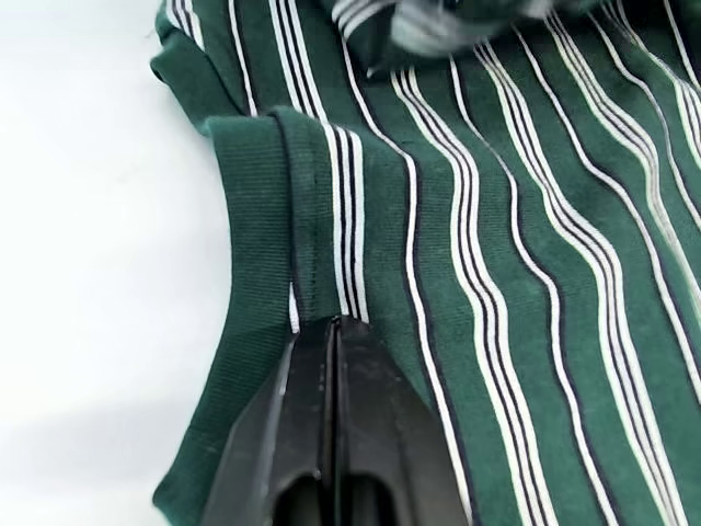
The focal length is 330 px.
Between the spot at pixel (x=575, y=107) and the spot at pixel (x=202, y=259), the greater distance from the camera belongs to the spot at pixel (x=575, y=107).
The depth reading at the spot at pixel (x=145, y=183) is 4 inches.
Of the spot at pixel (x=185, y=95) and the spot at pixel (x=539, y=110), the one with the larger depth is the spot at pixel (x=539, y=110).
